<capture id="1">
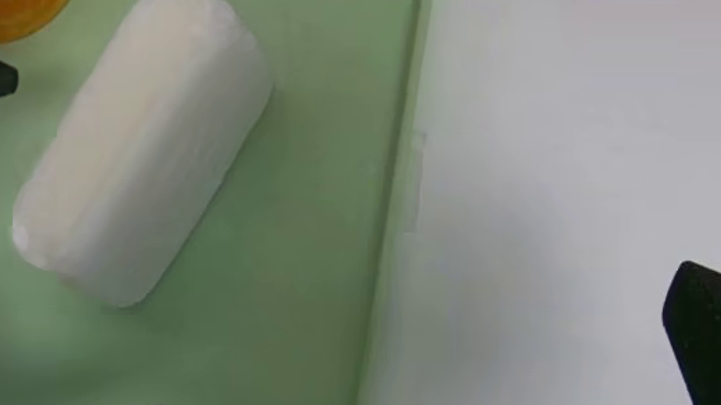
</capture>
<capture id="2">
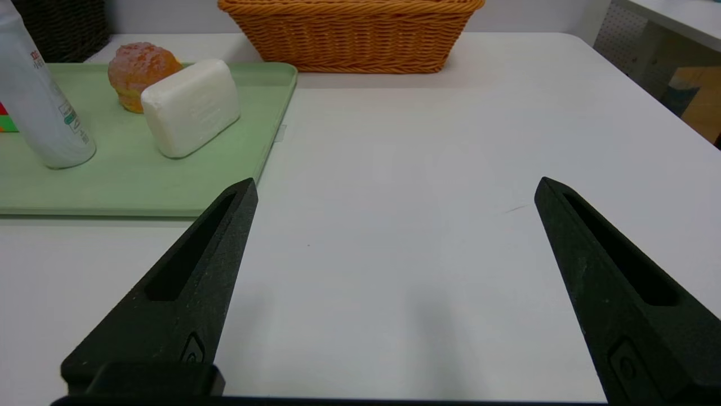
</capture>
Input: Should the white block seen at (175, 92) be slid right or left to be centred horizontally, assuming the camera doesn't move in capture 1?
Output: right
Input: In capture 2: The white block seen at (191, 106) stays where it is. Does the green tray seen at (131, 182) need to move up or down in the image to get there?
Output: up
